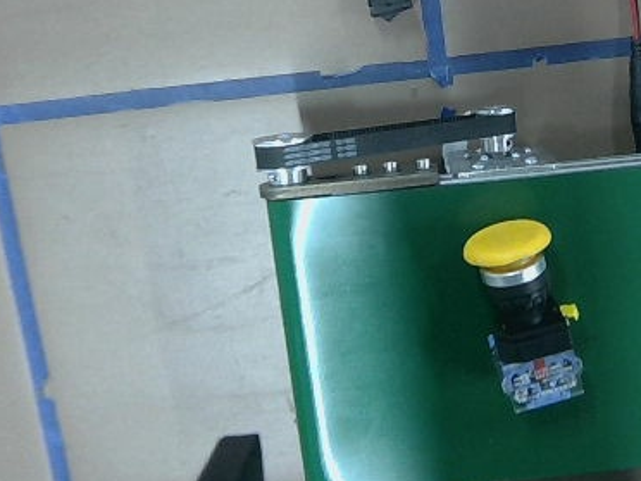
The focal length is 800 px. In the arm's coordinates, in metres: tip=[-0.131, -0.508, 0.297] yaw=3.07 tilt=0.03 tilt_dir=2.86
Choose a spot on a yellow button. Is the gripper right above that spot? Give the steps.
Yellow button: at (505, 243)
Where the gripper would land: (455, 234)
Error right in the image ≈ 0.021 m
Error up in the image ≈ -0.003 m
Image right, in the arm's axes = (cos(yaw), sin(yaw)) = (cos(3.07), sin(3.07)) = (-0.997, 0.072)
Image up, in the arm's axes = (-sin(yaw), cos(yaw)) = (-0.072, -0.997)
Move = error right × image right + error up × image up = 0.021 × (-0.997, 0.072) + (-0.003) × (-0.072, -0.997) = (-0.021, 0.005) m
Target = tip + move = (-0.131, -0.508) + (-0.021, 0.005) = (-0.152, -0.503) m
Distance to move = √((-0.021)² + 0.005²) = 0.022 m
Lined up (within 0.02 m)? 0.022 ≥ 0.02, so no
